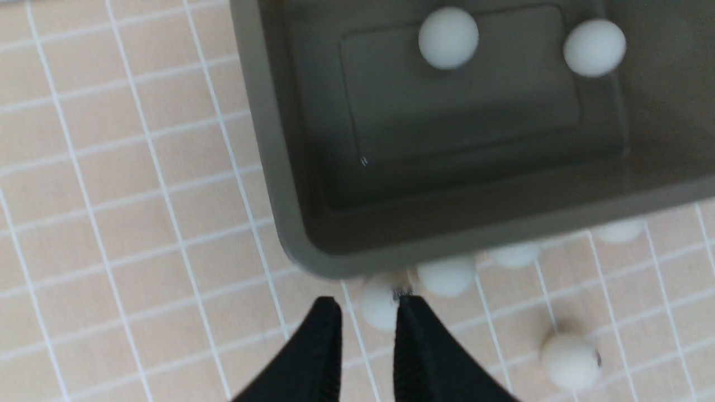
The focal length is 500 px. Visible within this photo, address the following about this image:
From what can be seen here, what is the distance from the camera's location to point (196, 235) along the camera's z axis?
338mm

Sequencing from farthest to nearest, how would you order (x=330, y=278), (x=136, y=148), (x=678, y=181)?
(x=136, y=148) → (x=678, y=181) → (x=330, y=278)

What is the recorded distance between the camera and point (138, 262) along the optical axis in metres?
0.332

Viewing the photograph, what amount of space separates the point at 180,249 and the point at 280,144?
12.6 cm

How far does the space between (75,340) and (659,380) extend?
1.378 ft

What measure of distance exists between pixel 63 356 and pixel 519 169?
13.15 inches

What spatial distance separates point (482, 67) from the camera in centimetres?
36.7

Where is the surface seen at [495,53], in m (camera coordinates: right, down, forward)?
(0.099, -0.112, 0.369)

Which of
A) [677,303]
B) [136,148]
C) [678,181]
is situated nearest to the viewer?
[678,181]

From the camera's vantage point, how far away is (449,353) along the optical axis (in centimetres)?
8.9

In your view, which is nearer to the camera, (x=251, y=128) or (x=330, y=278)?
(x=330, y=278)

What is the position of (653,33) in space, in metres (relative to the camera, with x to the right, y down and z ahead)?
(0.210, -0.125, 0.362)

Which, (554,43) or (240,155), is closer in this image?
(240,155)

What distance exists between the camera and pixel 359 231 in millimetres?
315

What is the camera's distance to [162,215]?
1.100ft

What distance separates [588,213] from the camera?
0.285m

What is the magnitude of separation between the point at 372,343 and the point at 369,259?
0.113 metres

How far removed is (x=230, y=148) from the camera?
0.343 meters

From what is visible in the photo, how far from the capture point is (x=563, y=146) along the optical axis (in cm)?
37.6

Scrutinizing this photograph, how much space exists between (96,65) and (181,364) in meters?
0.204

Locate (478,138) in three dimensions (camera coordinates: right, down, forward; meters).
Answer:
(0.086, -0.050, 0.366)

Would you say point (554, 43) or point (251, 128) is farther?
point (554, 43)

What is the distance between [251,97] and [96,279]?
0.558 feet
